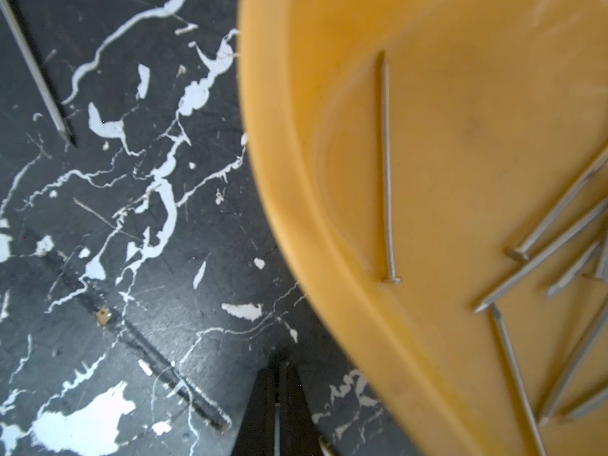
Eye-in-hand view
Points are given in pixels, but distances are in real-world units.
[request] Let me check the distance from point 129,137 to point 6,302. Tell me briefly.
[reply] Around 7.6 centimeters, point to point.
[request] Let me check the distance from point 35,48 to point 226,197. Tell me briefly.
[reply] Around 8.7 centimeters, point to point.
[request] Let me check the distance from point 100,214 to point 286,284. Tell me briefly.
[reply] Around 7.5 centimeters, point to point.
[request] Estimate how far from the lens point 6,302 is. Tell me briefly.
[reply] Close to 8.9 centimeters.
[request] the depth at point 286,284? Tell me briefly.
[reply] Close to 9.9 centimeters.
